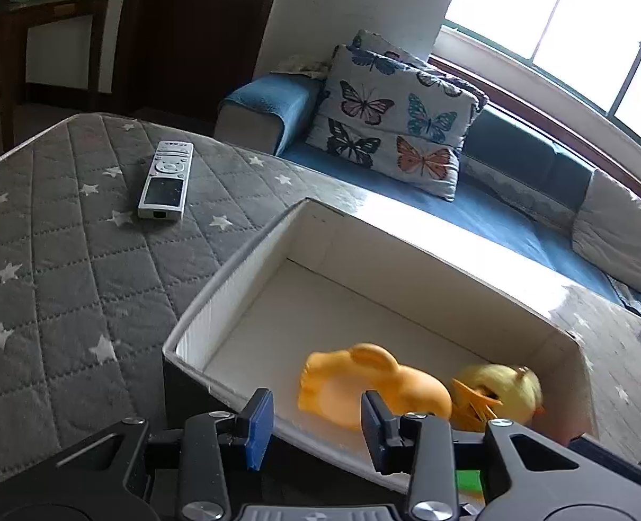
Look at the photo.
Query: So which is further, the remote located at (166,179) or point (582,242)?
Result: point (582,242)
Query: Which sits further from the lens, point (410,231) or point (127,239)?
Result: point (410,231)
Query: For point (217,197) and point (362,254), whose distance to the camera is larger?
Result: point (217,197)
Query: I'd like the distance from the camera to the grey star quilt located at (24,270). Measure in centimeters.
Result: 26.4
Query: farther from camera: point (52,256) or point (192,41)?
Result: point (192,41)
